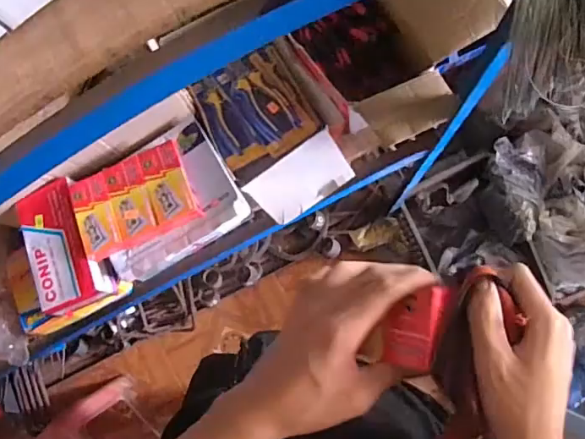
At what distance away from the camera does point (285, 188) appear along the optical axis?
0.731 metres

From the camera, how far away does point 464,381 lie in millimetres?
309

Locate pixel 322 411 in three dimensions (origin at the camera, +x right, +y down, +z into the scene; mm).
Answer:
(21, 124, 323)

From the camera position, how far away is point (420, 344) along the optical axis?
0.318m

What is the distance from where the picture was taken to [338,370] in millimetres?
324

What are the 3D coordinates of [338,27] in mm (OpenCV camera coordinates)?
(69, -274, 706)

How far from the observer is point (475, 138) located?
1.342 m

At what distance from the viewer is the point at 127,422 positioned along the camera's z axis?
140.8 cm

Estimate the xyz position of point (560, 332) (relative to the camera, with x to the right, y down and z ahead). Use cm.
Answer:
(17.7, 6.8, 30.1)

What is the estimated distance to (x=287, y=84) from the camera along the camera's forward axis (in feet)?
2.501

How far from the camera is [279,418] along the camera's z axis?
0.324 meters

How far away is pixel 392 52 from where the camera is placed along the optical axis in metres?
0.717
